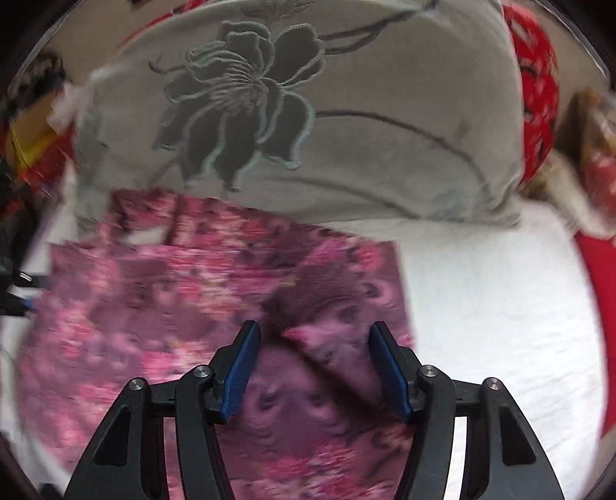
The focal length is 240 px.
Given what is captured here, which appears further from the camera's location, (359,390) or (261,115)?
(261,115)

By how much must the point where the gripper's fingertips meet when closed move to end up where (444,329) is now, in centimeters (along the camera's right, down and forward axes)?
(9.7, 1.4, 2.2)

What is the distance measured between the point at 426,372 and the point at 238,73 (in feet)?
0.759

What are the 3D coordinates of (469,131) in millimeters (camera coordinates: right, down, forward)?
(128, -104, 138)

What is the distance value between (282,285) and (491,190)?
8.14 inches

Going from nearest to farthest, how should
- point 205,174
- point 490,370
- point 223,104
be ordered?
point 490,370 < point 223,104 < point 205,174

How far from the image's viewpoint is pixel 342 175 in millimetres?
181

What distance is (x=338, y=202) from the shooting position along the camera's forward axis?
197 mm

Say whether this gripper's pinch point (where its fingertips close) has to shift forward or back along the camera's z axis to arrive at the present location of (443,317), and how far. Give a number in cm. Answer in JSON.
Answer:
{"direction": "forward", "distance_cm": 2.6}

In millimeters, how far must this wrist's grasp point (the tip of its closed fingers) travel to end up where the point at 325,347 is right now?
14

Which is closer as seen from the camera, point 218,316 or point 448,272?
point 218,316

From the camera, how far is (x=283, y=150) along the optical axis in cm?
17.4

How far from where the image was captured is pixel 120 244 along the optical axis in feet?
0.569

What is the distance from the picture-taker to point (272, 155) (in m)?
0.176

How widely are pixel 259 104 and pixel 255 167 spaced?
54 millimetres

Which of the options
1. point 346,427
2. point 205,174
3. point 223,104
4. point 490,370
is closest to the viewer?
point 346,427

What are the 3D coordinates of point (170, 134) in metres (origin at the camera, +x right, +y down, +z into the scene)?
(-0.134, -0.120, 0.173)

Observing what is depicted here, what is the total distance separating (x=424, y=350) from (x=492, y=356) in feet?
0.202

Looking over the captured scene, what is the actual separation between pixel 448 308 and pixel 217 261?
7.11 inches

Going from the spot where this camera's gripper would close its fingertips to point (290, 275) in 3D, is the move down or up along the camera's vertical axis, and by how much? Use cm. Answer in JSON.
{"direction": "up", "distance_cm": 2.6}

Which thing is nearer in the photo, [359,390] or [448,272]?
[359,390]

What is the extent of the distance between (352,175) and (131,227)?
21.5cm

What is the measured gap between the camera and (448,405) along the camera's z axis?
55 millimetres

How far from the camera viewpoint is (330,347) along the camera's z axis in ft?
0.399

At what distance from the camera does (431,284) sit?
6.78 inches

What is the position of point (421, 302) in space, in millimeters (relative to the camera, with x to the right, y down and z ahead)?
(84, 31, 165)

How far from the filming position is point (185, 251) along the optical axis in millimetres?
171
